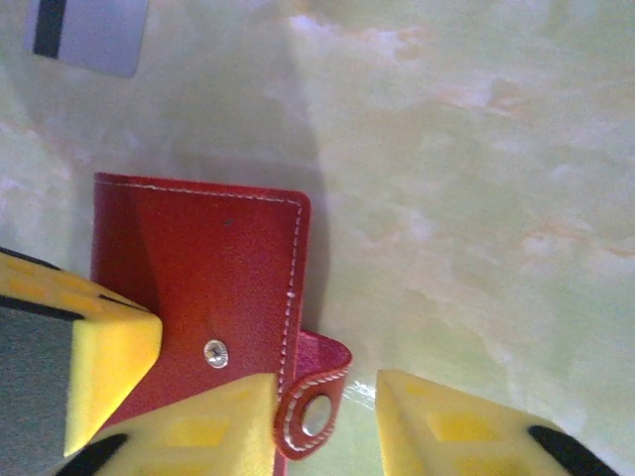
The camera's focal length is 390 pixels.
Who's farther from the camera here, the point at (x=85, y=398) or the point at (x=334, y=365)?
point at (x=334, y=365)
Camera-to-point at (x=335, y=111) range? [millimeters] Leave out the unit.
117
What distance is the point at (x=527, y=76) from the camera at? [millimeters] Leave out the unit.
102
